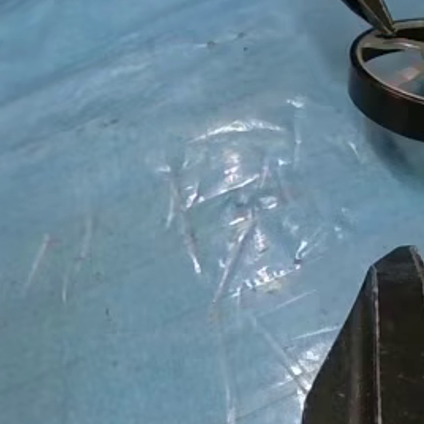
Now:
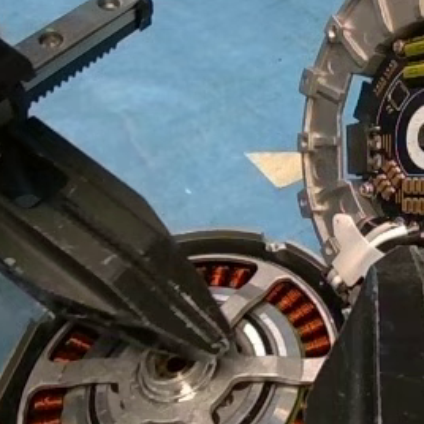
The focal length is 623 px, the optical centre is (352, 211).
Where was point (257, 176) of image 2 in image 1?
out of view
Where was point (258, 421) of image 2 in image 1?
out of view
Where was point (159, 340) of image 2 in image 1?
out of view
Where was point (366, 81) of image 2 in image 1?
out of view
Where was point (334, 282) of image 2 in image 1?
out of view
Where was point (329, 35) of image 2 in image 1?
out of view
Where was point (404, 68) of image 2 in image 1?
out of view
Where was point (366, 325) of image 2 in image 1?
on the gripper
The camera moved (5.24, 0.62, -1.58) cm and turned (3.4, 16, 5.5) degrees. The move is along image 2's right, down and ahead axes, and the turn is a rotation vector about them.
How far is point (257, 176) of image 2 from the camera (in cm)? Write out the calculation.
In image 1: out of view, so can't triangulate
Depth ≈ 25.5 cm
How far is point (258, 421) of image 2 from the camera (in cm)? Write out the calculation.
In image 1: out of view, so can't triangulate
Depth ≈ 14.5 cm
